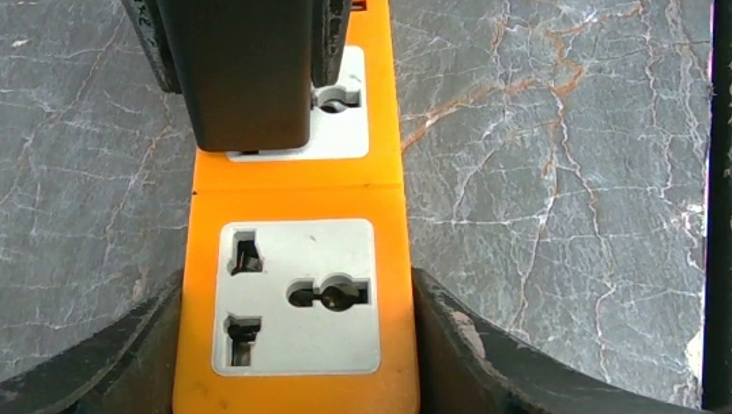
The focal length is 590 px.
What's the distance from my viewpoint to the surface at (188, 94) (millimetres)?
113 millimetres

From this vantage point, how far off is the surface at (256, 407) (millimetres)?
111 millimetres

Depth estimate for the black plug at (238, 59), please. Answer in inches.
4.2 inches

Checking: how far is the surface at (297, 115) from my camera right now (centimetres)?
12.3 centimetres

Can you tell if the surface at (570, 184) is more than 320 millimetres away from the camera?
No

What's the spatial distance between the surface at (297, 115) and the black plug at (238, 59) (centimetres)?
2.1 centimetres

